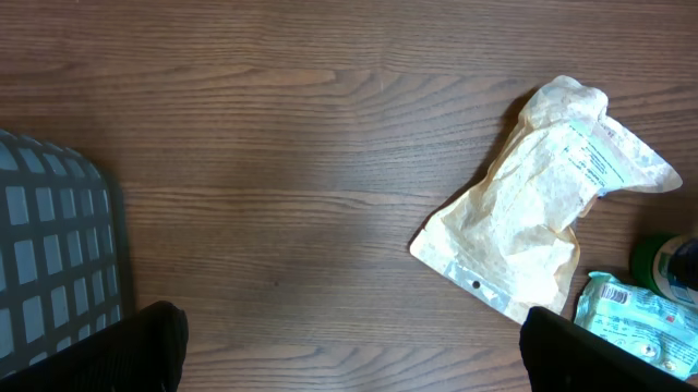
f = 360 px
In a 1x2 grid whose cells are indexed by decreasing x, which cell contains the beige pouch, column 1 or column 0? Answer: column 0
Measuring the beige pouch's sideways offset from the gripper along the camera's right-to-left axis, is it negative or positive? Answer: negative
